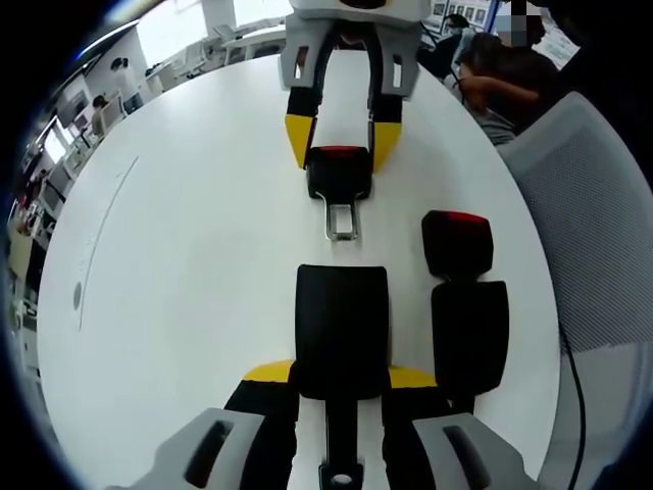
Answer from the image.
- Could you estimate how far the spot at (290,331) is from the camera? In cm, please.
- ~13 cm
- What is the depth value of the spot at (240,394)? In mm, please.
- ~68 mm
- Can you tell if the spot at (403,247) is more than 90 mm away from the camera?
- yep
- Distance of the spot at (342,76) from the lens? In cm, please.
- ~28 cm
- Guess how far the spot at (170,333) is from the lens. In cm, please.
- ~13 cm
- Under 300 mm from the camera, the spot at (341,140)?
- yep
